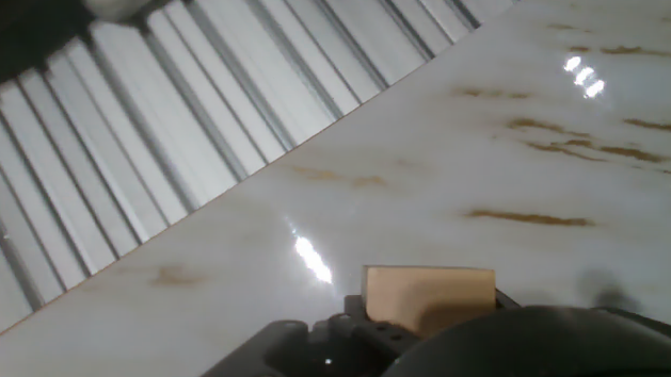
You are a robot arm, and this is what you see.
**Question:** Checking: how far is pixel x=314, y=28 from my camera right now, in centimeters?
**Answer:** Somewhere near 39.9 cm.

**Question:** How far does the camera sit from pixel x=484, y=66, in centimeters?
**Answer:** It's 38.2 cm away.

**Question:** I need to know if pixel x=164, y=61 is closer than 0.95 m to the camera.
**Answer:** yes

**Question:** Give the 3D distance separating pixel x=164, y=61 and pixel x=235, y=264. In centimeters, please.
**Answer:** roughly 17.9 cm

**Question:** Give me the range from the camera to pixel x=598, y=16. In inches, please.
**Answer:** Maybe 15.1 in.

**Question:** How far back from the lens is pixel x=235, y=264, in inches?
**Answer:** 14.2 in from the camera.

